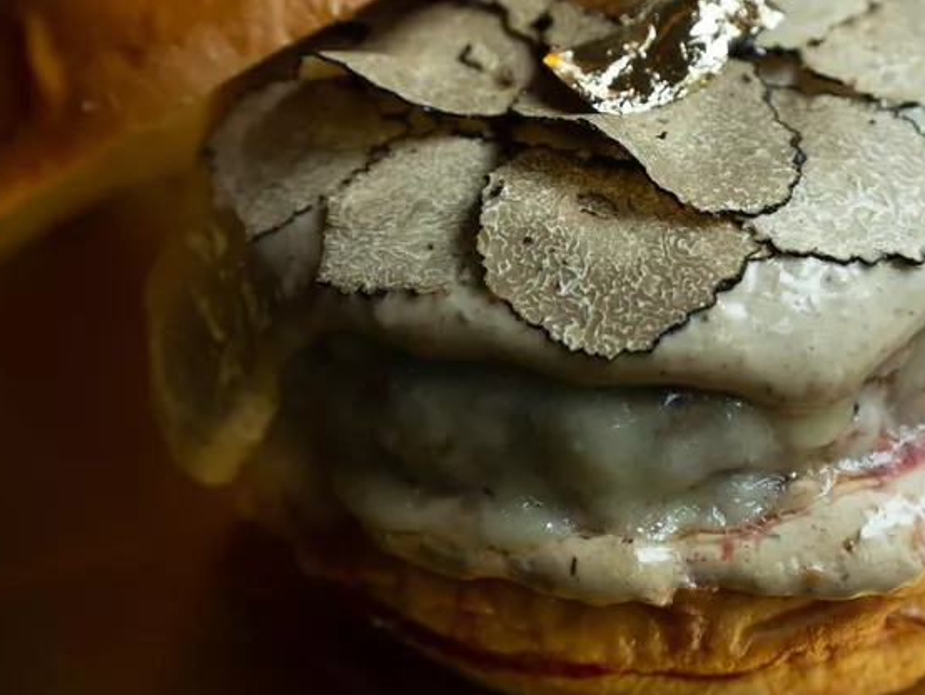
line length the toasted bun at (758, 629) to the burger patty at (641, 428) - 1.3 inches
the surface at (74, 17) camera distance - 10.9 inches
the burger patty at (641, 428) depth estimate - 10.0 inches
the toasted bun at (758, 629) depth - 10.5 inches
